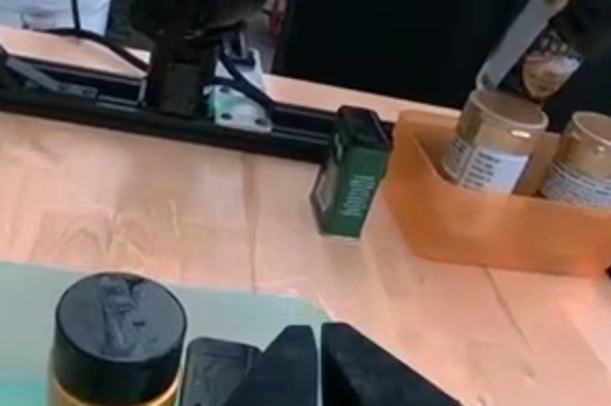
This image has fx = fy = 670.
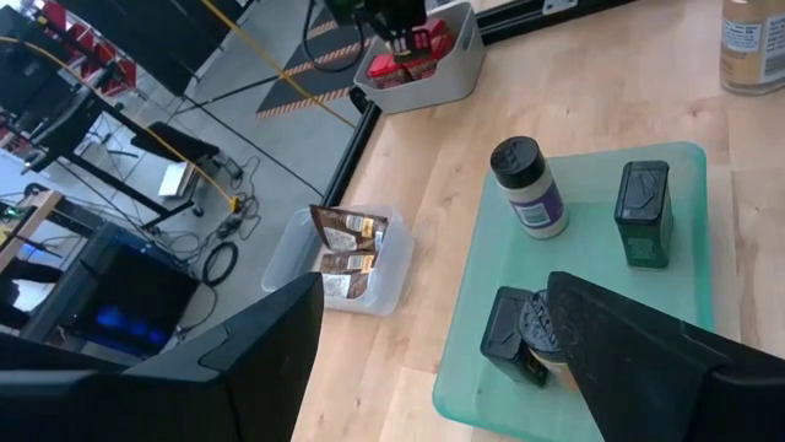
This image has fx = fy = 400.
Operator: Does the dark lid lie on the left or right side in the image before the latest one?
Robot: Left.
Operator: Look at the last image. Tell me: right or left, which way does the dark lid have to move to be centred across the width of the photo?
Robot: Left.
